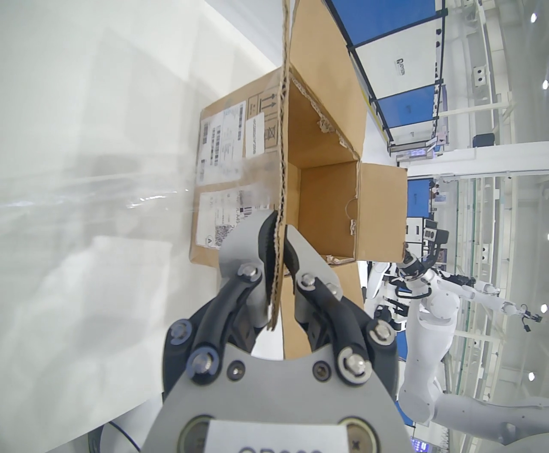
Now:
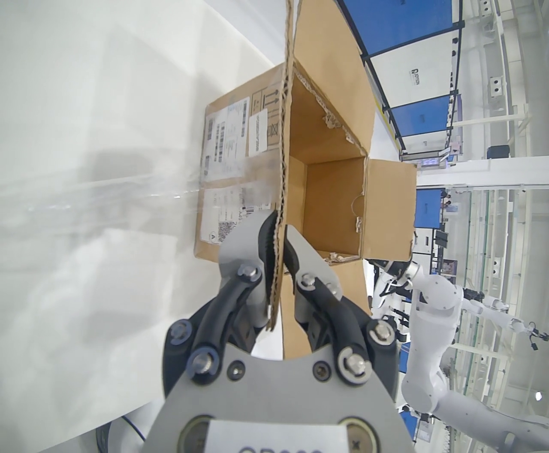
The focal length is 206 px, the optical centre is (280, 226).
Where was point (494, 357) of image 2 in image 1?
[486, 341]
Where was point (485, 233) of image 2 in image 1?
[473, 220]
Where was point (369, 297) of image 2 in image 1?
[363, 289]
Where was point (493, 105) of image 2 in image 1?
[477, 94]
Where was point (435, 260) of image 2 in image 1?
[425, 248]
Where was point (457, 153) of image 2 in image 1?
[444, 143]
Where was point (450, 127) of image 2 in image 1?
[436, 117]
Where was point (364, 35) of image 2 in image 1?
[349, 27]
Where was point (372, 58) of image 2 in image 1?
[357, 49]
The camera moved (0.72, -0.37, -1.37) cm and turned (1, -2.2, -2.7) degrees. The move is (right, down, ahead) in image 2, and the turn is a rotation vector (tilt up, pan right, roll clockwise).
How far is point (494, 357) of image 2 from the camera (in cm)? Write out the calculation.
Match in image 1: (486, 341)
Lens distortion: too large to triangulate
Estimated depth ≈ 496.7 cm
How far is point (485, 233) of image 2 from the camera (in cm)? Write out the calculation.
Match in image 1: (473, 220)
Lens distortion: too large to triangulate
Estimated depth ≈ 522.5 cm
